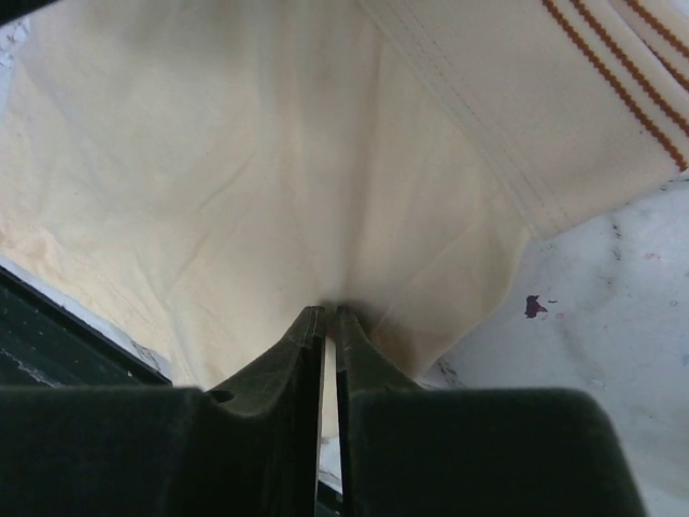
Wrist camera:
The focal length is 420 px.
In camera coordinates, the cloth at (221, 166) has a depth of fourteen centimetres.
In this image, the cloth at (221, 166) sits on the gripper's left.
